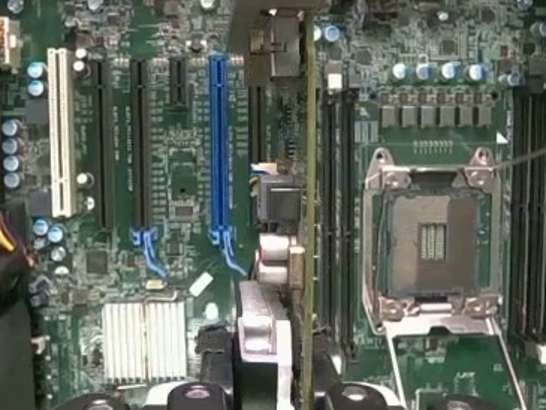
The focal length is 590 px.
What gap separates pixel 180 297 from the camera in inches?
12.57

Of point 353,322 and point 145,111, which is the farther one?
point 353,322

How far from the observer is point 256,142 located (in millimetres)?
312

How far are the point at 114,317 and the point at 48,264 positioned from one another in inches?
1.81

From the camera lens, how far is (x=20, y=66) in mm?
297

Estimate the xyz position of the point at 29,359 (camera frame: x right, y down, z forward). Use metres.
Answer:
(-0.122, 0.077, 0.289)

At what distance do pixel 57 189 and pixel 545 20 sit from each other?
0.896ft

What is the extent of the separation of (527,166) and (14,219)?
0.27 metres

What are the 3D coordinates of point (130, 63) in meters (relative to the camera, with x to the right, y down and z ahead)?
(-0.073, -0.073, 0.295)

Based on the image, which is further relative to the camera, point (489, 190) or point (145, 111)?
point (489, 190)

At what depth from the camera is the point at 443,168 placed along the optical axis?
1.065 feet

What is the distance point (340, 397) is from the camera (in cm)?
11.2

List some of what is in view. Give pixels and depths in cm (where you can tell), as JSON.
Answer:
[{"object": "metal-framed processor socket", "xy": [433, 241], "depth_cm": 33.0}, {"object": "green motherboard", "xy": [171, 180], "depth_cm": 31.2}, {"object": "gpu", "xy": [275, 253]}]

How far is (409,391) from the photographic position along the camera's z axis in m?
0.34

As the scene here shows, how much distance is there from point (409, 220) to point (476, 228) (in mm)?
38

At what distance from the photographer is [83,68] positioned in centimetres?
29.2

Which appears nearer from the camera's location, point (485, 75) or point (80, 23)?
point (80, 23)

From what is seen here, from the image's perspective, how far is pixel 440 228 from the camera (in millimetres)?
331
